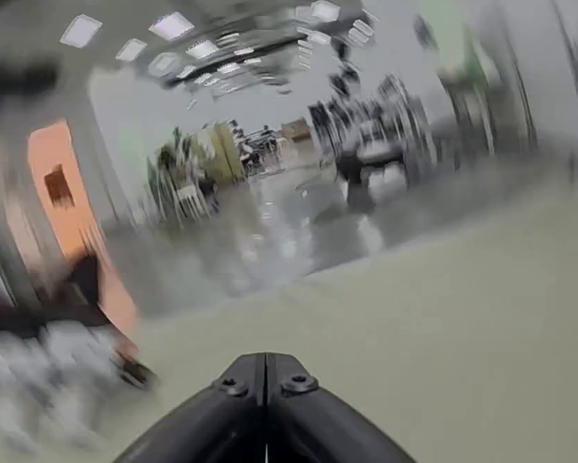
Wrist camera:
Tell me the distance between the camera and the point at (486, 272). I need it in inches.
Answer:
26 inches
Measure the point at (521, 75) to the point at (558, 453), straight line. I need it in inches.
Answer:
137 inches
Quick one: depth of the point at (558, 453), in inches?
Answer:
11 inches
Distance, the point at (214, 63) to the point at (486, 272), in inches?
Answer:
207 inches
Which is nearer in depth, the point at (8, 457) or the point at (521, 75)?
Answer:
the point at (8, 457)
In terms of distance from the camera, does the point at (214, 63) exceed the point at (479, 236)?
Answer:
yep
